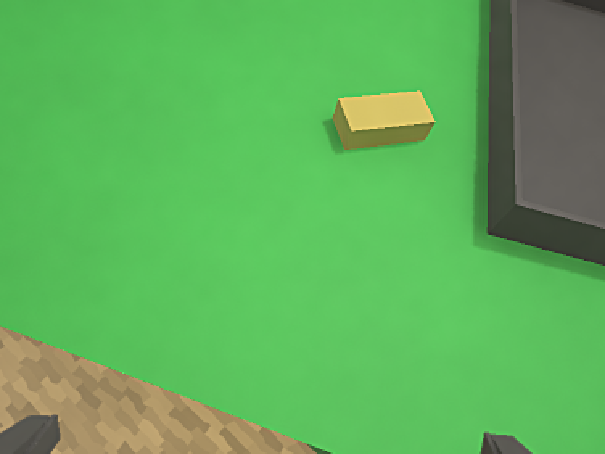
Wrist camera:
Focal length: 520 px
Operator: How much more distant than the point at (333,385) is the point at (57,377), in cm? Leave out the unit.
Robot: 67.9
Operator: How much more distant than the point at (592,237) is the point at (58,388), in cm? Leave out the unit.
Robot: 63.2
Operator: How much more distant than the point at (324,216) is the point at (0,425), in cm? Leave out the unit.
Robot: 58.5
